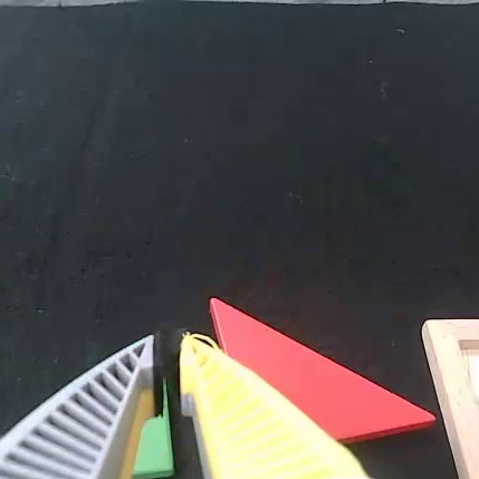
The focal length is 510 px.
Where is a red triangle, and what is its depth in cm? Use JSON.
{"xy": [306, 375], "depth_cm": 18.5}
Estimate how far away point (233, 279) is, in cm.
21.9
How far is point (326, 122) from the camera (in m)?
0.277
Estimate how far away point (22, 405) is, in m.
0.190
